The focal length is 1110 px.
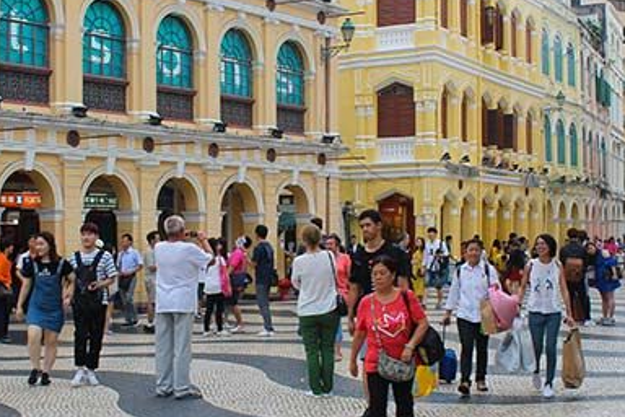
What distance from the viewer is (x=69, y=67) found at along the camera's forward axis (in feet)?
86.0

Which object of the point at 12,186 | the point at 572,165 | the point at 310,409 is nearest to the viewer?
the point at 310,409

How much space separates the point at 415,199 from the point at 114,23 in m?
15.4

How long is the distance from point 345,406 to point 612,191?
6102 centimetres

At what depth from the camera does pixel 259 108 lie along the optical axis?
105ft

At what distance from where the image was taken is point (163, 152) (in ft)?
94.0

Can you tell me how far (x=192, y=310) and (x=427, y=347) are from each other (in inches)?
158

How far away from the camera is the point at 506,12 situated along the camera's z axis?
4724 centimetres

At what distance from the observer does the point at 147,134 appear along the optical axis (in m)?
28.0

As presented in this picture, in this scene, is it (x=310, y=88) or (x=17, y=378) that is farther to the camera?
(x=310, y=88)

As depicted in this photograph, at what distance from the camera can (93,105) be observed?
2717 cm

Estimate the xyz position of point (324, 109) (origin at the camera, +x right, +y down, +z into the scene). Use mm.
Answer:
(377, -3063, 34558)

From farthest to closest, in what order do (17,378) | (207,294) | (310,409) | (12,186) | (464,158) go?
(464,158) → (12,186) → (207,294) → (17,378) → (310,409)

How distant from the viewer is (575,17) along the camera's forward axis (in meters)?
57.2

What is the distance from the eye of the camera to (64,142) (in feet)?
85.2

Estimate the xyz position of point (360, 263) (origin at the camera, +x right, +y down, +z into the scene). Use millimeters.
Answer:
(505, 575, 11676)

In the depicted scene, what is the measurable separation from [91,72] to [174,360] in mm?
16217

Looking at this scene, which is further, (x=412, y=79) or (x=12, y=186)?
(x=412, y=79)

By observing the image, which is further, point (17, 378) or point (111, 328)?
point (111, 328)

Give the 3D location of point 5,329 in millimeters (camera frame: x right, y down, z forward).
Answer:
(-5432, 2147, 19504)

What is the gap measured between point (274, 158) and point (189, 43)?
4415 mm

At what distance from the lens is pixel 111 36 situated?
27744 mm

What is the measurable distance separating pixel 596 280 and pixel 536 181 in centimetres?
2785
